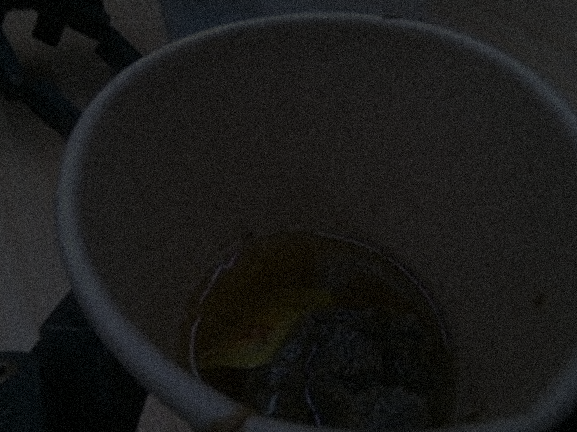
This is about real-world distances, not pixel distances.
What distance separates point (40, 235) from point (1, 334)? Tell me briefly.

Best guess: 2.3 inches.

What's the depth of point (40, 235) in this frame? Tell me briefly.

10.1 inches, roughly.

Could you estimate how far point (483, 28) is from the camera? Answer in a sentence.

I'd say 15.7 inches.

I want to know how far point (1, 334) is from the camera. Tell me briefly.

About 8.5 inches from the camera.

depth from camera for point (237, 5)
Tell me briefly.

Depth: 11.4 inches.

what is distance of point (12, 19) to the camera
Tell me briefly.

Depth: 17.0 inches.

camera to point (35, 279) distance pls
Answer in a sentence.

The depth is 9.3 inches.

